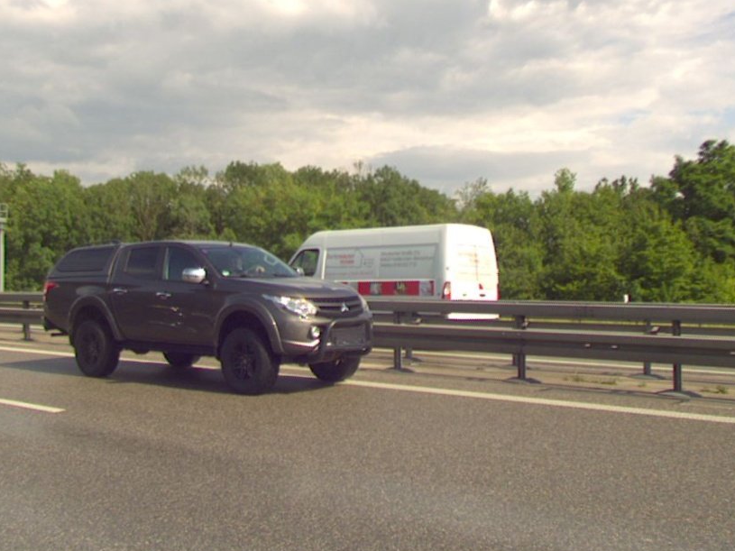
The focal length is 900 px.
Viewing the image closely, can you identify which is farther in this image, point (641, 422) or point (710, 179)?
point (710, 179)

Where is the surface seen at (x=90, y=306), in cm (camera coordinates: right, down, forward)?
(-386, 41, 1225)

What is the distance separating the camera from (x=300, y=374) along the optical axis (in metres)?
11.9

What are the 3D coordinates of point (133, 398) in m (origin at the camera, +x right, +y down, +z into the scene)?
(-2.70, 1.36, 10.17)

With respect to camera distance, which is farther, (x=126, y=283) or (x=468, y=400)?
(x=126, y=283)

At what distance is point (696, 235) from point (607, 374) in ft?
152

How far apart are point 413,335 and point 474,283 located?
4.40m

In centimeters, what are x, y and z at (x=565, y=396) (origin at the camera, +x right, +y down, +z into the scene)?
(223, 133, 1044)

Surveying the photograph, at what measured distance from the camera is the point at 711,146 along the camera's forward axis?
59.8 m

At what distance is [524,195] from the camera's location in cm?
6368

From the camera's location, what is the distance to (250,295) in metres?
10.5

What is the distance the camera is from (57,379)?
12.3 metres

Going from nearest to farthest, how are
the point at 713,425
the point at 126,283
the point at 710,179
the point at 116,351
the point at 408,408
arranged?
the point at 713,425
the point at 408,408
the point at 126,283
the point at 116,351
the point at 710,179

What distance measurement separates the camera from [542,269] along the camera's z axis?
16037mm

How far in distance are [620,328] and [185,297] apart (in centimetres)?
633

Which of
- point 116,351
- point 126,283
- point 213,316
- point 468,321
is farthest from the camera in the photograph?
point 468,321

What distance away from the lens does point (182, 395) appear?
10520mm

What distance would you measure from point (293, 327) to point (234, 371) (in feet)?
2.79

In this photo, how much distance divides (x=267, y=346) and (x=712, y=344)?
4.95 metres

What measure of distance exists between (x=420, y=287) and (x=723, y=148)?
48.1 metres

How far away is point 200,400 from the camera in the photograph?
33.2 feet

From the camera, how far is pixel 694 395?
10.5 meters

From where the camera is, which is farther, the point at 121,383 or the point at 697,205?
the point at 697,205
